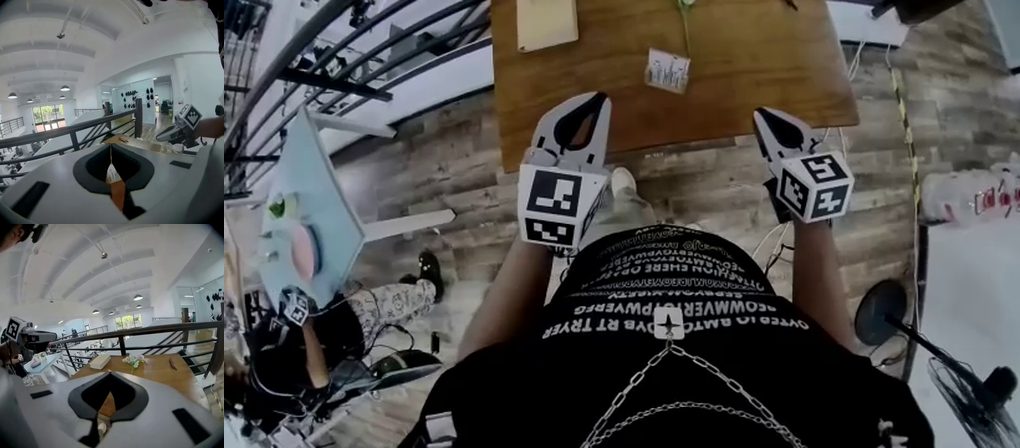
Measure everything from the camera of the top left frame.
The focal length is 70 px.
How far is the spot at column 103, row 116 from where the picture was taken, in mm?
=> Looks like 2764 mm.
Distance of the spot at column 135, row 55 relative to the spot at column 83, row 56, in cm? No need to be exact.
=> Roughly 277 cm in a straight line.
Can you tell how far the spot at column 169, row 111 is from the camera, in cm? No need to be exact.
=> Approximately 364 cm.
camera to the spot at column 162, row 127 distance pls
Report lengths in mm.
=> It's about 2569 mm away.
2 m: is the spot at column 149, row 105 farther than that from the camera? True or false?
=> true
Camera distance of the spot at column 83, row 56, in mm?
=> Maybe 2624 mm.
